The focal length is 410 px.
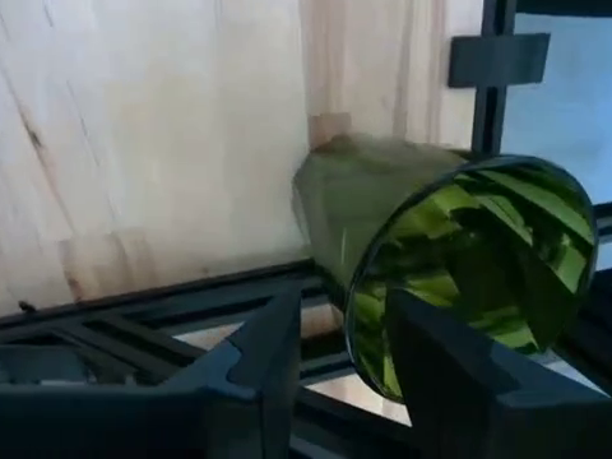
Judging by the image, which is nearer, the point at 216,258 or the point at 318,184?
the point at 318,184

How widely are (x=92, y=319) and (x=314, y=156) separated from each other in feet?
0.447

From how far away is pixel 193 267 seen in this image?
0.224 m

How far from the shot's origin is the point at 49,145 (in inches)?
7.08

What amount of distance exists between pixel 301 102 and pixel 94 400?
192mm

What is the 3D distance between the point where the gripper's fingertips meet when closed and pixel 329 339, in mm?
159

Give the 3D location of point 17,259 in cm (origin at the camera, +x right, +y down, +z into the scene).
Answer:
(-14.0, 1.5, 19.4)

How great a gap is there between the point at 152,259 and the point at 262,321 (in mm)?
153

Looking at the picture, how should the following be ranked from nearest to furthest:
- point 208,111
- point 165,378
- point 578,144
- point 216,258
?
point 165,378
point 208,111
point 216,258
point 578,144

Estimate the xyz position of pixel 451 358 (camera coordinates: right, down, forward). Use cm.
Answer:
(2.4, 2.1, 6.7)

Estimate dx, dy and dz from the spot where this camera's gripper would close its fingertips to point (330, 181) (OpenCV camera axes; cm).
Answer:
(0.3, -4.0, 6.4)

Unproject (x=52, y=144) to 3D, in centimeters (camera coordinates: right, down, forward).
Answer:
(-11.3, -3.8, 18.0)

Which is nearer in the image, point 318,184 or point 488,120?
point 318,184

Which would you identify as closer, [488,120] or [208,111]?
[208,111]

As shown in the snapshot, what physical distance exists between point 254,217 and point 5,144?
11.8cm

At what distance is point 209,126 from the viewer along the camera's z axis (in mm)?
199

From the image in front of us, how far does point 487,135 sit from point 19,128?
24.5cm

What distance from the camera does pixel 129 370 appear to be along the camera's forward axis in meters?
0.169

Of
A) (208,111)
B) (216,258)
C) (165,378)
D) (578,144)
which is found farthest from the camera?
(578,144)

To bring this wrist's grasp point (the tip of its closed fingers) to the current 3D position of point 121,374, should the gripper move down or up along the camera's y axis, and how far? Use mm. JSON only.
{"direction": "down", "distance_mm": 40}

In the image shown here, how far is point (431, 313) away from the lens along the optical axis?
87 millimetres

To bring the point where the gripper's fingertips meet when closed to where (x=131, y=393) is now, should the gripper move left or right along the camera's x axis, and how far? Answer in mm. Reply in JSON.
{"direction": "left", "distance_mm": 22}

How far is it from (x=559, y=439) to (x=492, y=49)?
0.233 m

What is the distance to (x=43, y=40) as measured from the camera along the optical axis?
0.541 ft

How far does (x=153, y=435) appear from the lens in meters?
0.035

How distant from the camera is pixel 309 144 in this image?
0.218 meters

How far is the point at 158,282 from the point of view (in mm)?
221
